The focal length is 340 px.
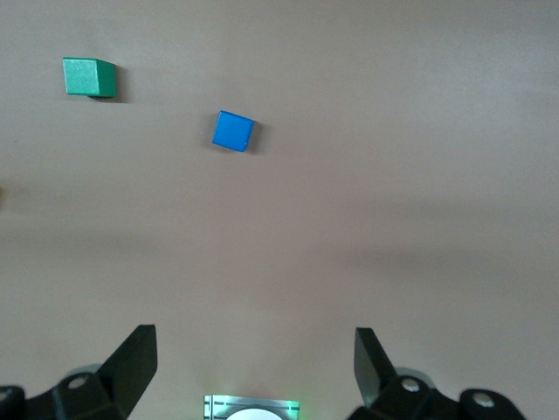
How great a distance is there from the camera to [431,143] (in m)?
0.55

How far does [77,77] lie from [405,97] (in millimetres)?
487

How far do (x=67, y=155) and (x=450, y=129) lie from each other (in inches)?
24.72

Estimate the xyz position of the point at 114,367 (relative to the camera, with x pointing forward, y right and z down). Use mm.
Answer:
(115, -57, 54)

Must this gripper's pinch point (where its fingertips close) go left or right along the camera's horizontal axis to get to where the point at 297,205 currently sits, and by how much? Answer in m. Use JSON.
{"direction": "right", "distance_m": 0.037}

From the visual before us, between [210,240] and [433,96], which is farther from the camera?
[210,240]

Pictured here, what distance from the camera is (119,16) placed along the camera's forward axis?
0.50 m

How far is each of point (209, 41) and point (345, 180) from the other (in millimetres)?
303

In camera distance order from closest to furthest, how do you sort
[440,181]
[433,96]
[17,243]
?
[433,96], [440,181], [17,243]

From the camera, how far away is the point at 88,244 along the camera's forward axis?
599 millimetres

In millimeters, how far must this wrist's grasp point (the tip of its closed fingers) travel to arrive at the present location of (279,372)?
567

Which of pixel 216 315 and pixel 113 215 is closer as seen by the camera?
pixel 113 215

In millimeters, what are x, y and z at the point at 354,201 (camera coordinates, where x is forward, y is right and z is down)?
(573, 122, -16)

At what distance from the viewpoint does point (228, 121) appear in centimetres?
49.5

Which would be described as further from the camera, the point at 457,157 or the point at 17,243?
the point at 17,243

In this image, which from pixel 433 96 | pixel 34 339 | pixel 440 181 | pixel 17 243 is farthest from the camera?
pixel 34 339

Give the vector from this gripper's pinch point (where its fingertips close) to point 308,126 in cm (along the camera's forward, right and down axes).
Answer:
(37.7, 5.4, -19.5)

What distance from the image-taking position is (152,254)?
603 millimetres

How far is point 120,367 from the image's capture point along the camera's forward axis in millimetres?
116

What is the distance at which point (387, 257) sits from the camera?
0.60 m

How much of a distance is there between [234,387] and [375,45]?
67.2 cm

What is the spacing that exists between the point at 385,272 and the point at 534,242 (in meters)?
0.26

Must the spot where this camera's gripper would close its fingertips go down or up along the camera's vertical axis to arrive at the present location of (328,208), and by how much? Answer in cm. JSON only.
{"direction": "up", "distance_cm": 6.4}

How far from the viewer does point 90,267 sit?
2.004 ft

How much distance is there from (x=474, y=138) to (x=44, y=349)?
0.88 m

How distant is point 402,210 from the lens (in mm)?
577

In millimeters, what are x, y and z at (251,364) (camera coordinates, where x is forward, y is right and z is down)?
(663, -59, 301)
